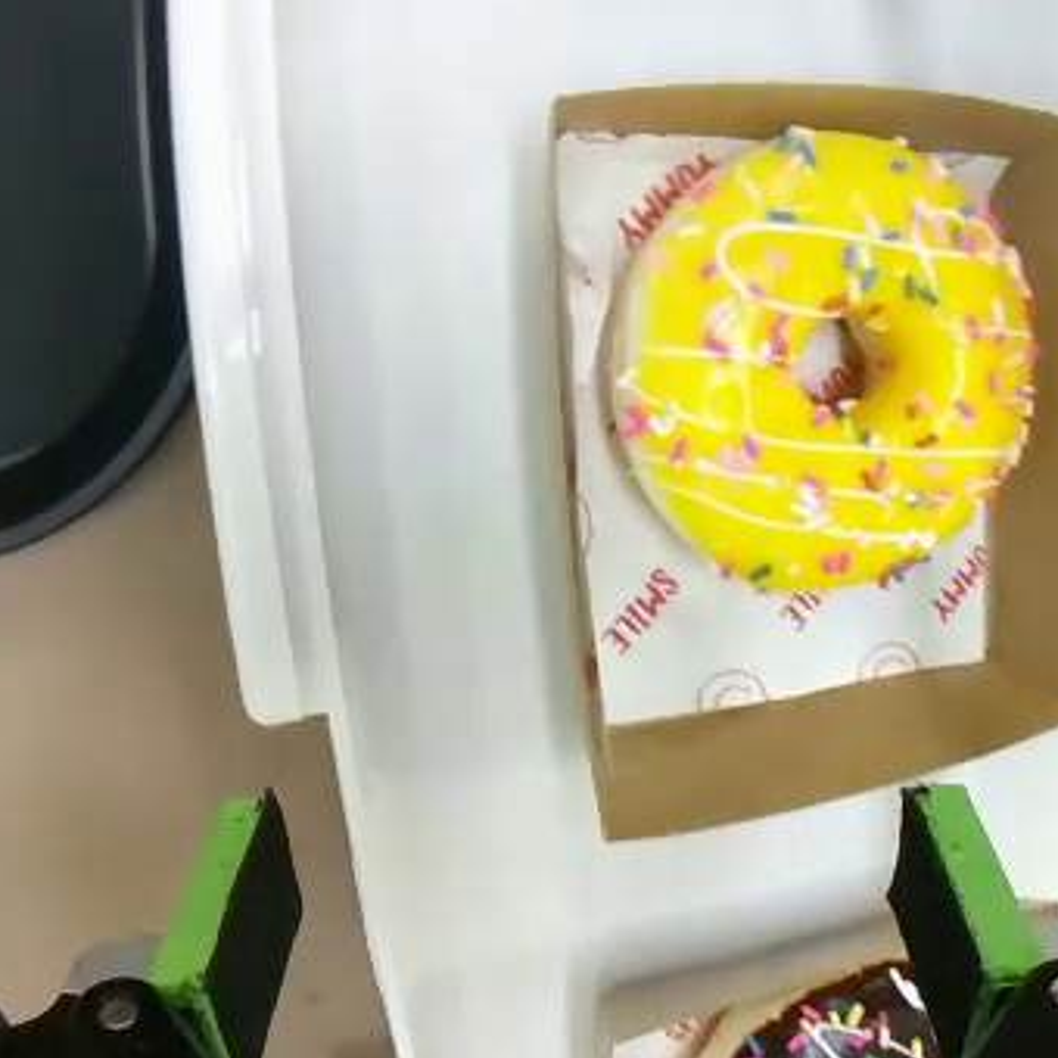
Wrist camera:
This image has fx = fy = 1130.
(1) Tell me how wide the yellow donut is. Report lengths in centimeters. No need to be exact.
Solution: roughly 9 cm
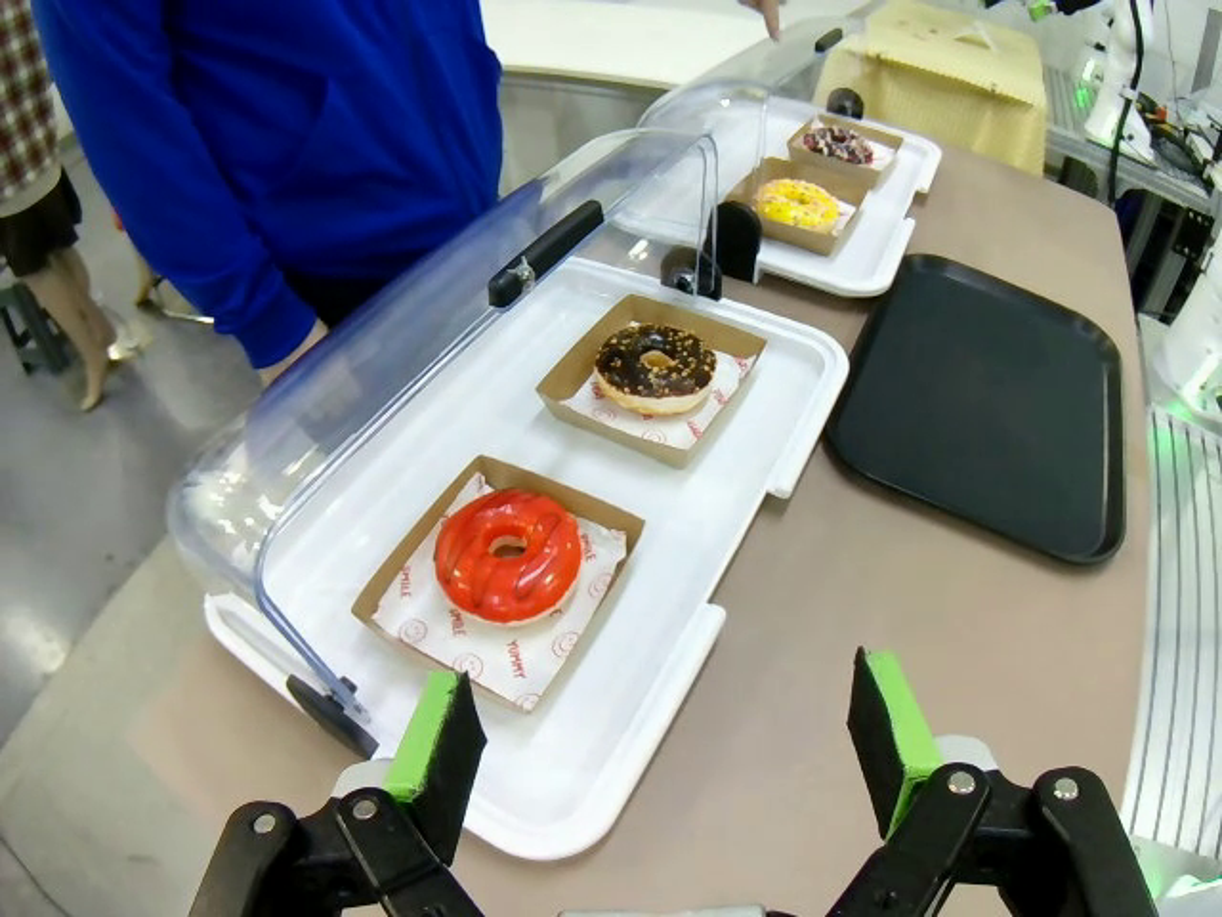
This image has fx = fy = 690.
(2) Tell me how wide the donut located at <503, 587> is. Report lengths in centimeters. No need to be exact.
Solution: roughly 9 cm
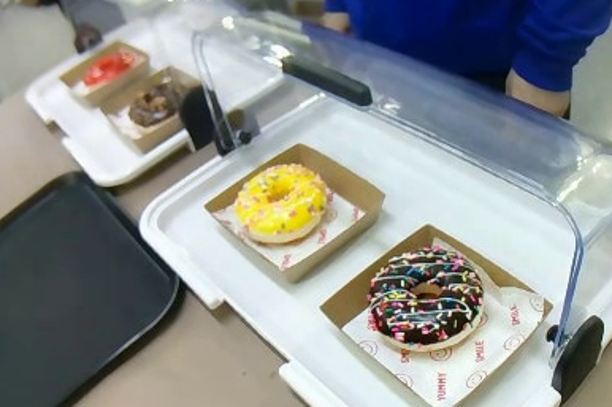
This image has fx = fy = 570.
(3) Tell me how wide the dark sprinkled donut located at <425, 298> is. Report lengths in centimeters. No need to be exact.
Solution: roughly 9 cm
